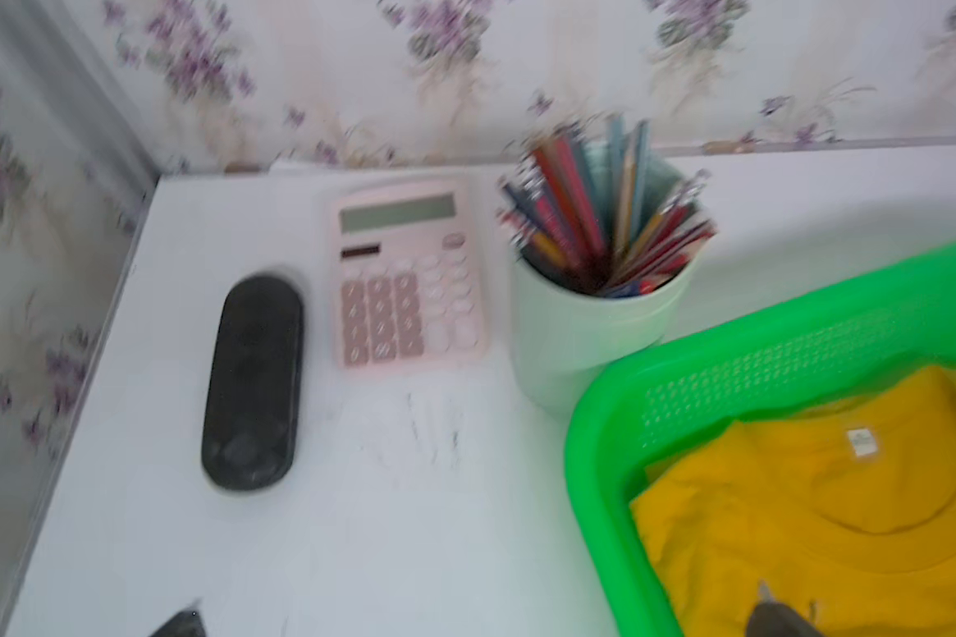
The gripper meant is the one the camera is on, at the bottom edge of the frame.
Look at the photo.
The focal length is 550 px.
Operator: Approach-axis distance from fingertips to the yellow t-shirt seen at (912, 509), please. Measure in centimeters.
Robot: 19.3
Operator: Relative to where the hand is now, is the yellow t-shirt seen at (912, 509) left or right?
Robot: right
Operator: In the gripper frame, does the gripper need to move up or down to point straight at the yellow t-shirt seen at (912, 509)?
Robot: down
